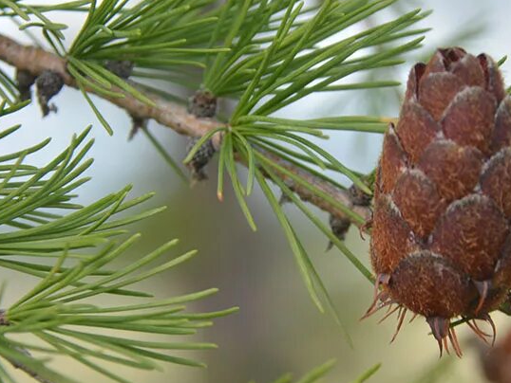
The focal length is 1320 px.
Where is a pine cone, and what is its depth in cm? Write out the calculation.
Location: (451, 198)
Edges: (440, 349), (463, 50)
Size in pixels = √((463 - 440)² + (349 - 50)²) = 300 px
Physical size ≈ 2.9 cm
Depth = focal length × physical size / size in pixels = 1320 × 2.9 / 300 = 12.8 cm
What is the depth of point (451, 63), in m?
0.129
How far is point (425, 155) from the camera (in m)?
0.126
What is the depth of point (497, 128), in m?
0.127
